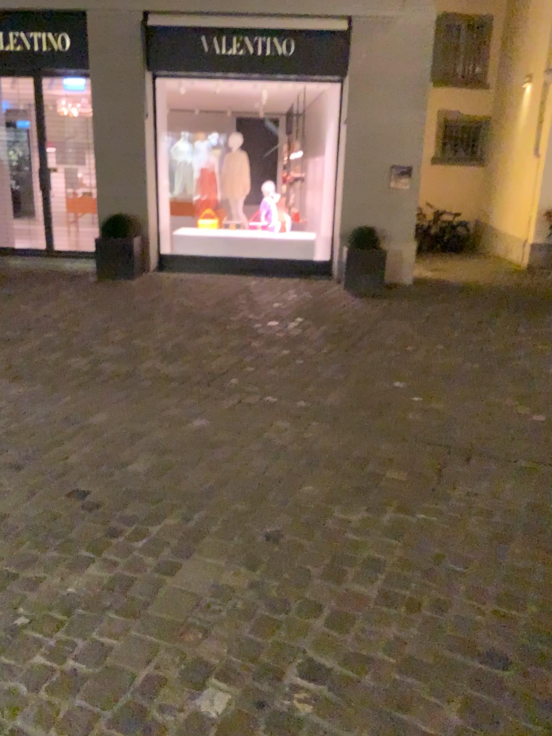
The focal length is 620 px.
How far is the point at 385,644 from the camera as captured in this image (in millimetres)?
1851

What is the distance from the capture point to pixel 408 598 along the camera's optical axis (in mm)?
2055

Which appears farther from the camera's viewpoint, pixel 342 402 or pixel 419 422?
pixel 342 402

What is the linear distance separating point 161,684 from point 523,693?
3.29 feet

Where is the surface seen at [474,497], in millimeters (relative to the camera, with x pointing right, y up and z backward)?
(894, -616, -2760)

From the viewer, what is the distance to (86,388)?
4.02 m

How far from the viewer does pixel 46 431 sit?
3.31 metres

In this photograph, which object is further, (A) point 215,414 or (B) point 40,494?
(A) point 215,414

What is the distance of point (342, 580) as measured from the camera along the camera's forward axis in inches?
84.1

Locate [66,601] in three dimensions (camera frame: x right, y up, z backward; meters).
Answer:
(-0.68, -0.79, -2.01)

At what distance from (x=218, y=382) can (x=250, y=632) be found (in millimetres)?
2446

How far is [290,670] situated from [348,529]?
0.77m

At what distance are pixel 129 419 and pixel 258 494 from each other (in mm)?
1121

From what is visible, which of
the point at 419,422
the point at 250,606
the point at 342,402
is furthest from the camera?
the point at 342,402

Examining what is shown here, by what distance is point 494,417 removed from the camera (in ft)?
12.2

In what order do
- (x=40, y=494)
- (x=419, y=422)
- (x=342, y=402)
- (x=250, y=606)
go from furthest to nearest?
1. (x=342, y=402)
2. (x=419, y=422)
3. (x=40, y=494)
4. (x=250, y=606)

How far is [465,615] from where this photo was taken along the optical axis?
1981mm

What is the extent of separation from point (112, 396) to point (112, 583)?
75.0 inches

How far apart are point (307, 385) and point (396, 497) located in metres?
1.57

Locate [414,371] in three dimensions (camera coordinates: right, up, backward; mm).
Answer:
(1022, -81, -4523)

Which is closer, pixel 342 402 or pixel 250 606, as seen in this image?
pixel 250 606

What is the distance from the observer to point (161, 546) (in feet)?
7.57

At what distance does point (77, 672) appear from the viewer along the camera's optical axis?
68.2 inches
